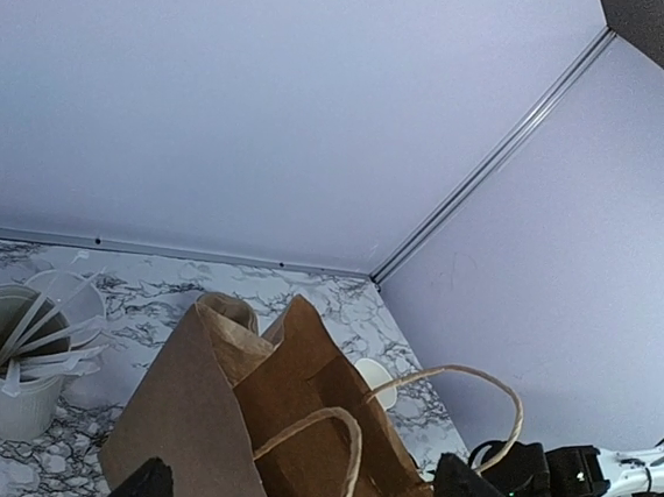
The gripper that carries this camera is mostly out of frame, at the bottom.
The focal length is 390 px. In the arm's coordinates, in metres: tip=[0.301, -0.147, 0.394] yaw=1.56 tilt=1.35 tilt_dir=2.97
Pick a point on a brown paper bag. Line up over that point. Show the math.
Brown paper bag: pixel (183, 417)
Spot straight below the gripper: below the picture
Error right in the picture ~ 0.003 m
Error up in the picture ~ 0.079 m
Picture right, in the arm's axes = (cos(yaw), sin(yaw)) = (cos(1.56), sin(1.56)) = (0.011, 1.000)
Picture up, in the arm's axes = (-sin(yaw), cos(yaw)) = (-1.000, 0.011)
Move = error right * picture right + error up * picture up = 0.003 * (0.011, 1.000) + 0.079 * (-1.000, 0.011) = (-0.079, 0.004) m
Target = tip + move = (0.301, -0.147) + (-0.079, 0.004) = (0.222, -0.143) m
Length of the move = sqrt((-0.079)**2 + 0.004**2) = 0.079 m
Lined up already (within 0.02 m)? 0.079 >= 0.02, so no
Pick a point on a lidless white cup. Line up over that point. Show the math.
Lidless white cup: pixel (18, 418)
Spot straight below the gripper: below the picture
Error right in the picture ~ -0.116 m
Error up in the picture ~ 0.101 m
Picture right, in the arm's axes = (cos(yaw), sin(yaw)) = (cos(1.56), sin(1.56)) = (0.011, 1.000)
Picture up, in the arm's axes = (-sin(yaw), cos(yaw)) = (-1.000, 0.011)
Move = error right * picture right + error up * picture up = -0.116 * (0.011, 1.000) + 0.101 * (-1.000, 0.011) = (-0.102, -0.115) m
Target = tip + move = (0.301, -0.147) + (-0.102, -0.115) = (0.199, -0.262) m
Length of the move = sqrt((-0.102)**2 + (-0.115)**2) = 0.154 m
Lined up already (within 0.02 m)? 0.154 >= 0.02, so no
